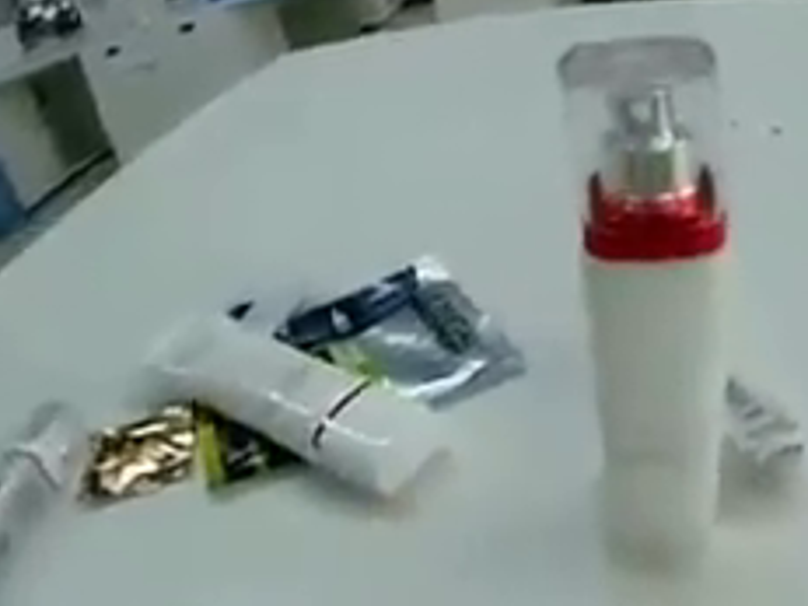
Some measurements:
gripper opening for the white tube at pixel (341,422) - 41 mm.
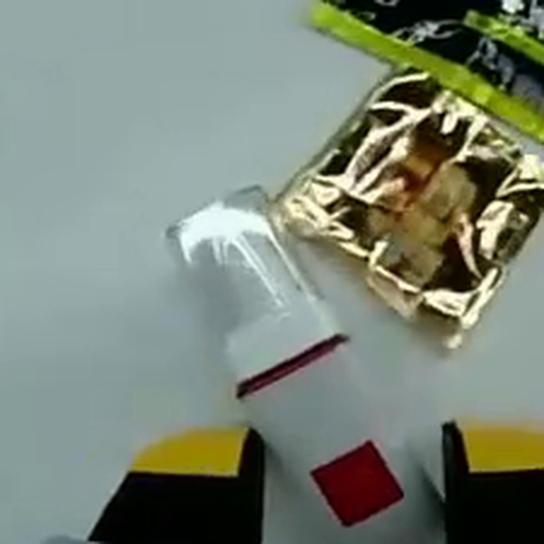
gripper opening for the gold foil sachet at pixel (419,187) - 61 mm.
